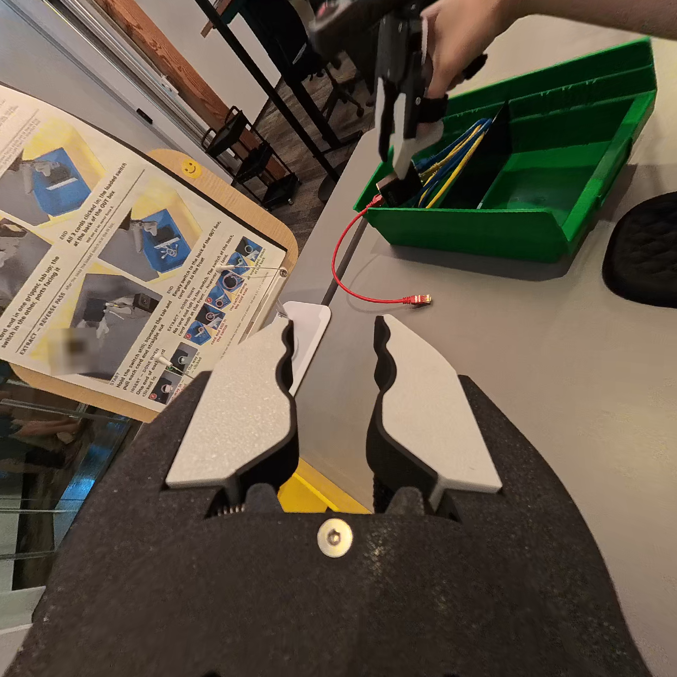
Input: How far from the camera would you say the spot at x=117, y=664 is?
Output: Close to 3.7 cm.
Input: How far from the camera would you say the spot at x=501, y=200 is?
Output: Close to 42.1 cm.
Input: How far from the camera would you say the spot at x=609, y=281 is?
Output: Close to 29.7 cm.
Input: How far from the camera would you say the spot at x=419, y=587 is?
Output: Close to 4.4 cm.
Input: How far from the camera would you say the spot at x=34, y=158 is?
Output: Close to 32.7 cm.
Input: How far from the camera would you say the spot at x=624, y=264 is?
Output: Close to 28.5 cm.
